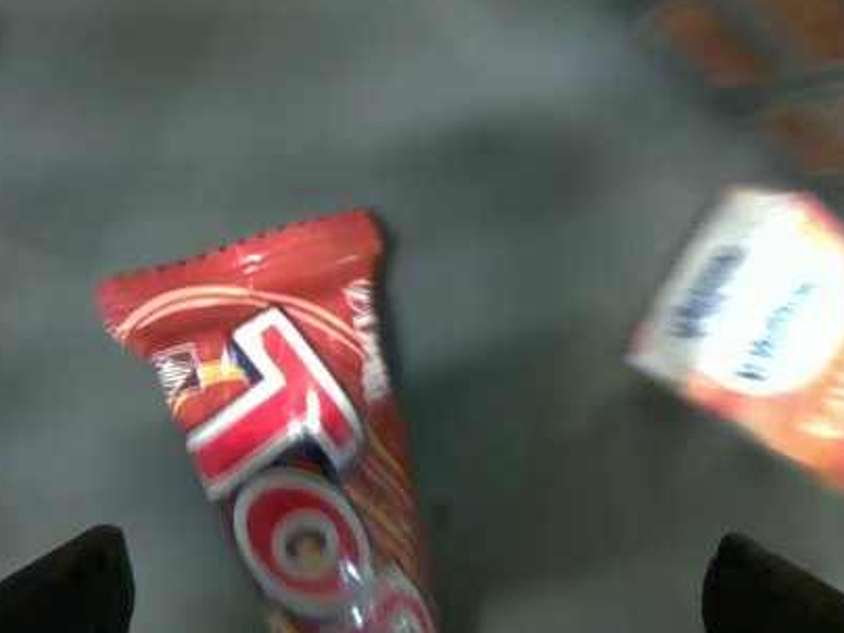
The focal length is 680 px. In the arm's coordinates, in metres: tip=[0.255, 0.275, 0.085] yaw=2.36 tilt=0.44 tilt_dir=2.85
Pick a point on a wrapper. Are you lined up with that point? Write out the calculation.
Wrapper: at (788, 337)
Spot straight below the gripper: (342, 457)
Gap right in the image ≈ 0.108 m
Gap up in the image ≈ 0.015 m
Image right, in the arm's axes = (cos(yaw), sin(yaw)) = (cos(2.36), sin(2.36)) = (-0.710, 0.704)
Image up, in the arm's axes = (-sin(yaw), cos(yaw)) = (-0.704, -0.710)
Move = gap right × image right + gap up × image up = 0.108 × (-0.710, 0.704) + 0.015 × (-0.704, -0.710) = (-0.087, 0.065) m
New position = tip + move = (0.255, 0.275) + (-0.087, 0.065) = (0.168, 0.340) m
Length of the move = √((-0.087)² + 0.065²) = 0.109 m
Lined up (within 0.02 m)? 0.109 ≥ 0.02, so no
